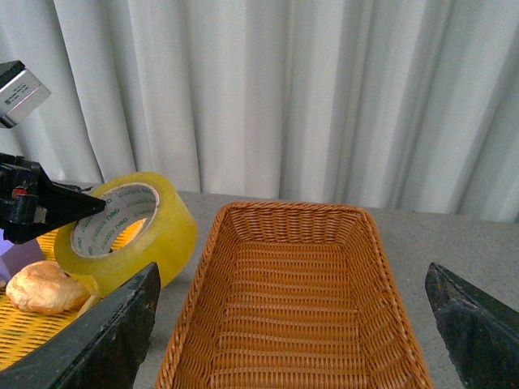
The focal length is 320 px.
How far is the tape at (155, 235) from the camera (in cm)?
26.9
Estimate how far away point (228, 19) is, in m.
0.515
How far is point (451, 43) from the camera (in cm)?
53.0
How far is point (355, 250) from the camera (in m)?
0.486
